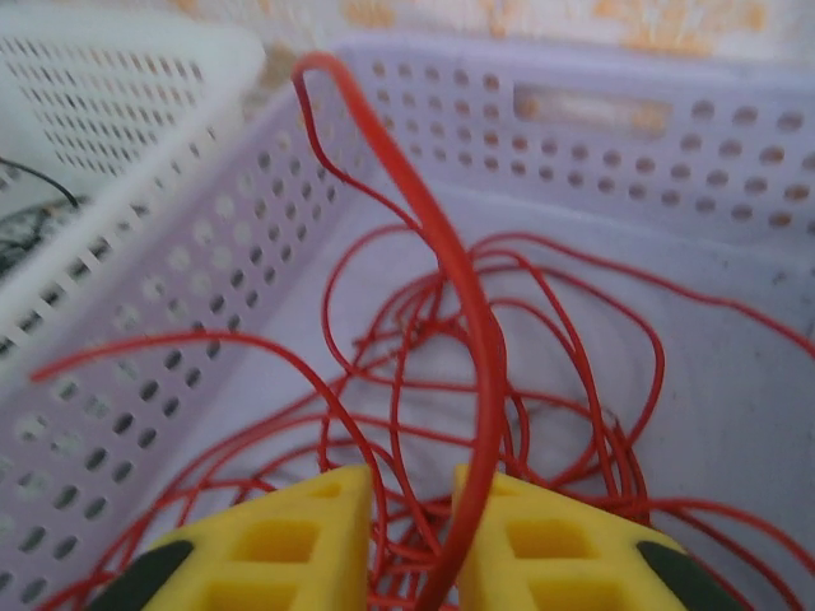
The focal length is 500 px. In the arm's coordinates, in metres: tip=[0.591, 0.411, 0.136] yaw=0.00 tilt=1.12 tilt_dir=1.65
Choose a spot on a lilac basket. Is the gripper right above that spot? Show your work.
Lilac basket: pixel (662, 153)
Going straight down, the gripper lands at: (459, 576)
Gap right in the picture ~ 0.102 m
Gap up in the picture ~ 0.155 m
Picture right, in the arm's axes = (cos(yaw), sin(yaw)) = (cos(0.00), sin(0.00)) = (1.000, 0.000)
Picture up, in the arm's axes = (-sin(yaw), cos(yaw)) = (0.000, 1.000)
Move = gap right * picture right + gap up * picture up = 0.102 * (1.000, 0.000) + 0.155 * (0.000, 1.000) = (0.102, 0.155) m
Goal = tip + move = (0.591, 0.411) + (0.102, 0.155) = (0.693, 0.566) m
Distance to move = sqrt(0.102**2 + 0.155**2) = 0.186 m
Lined up (within 0.02 m)? 0.186 >= 0.02, so no
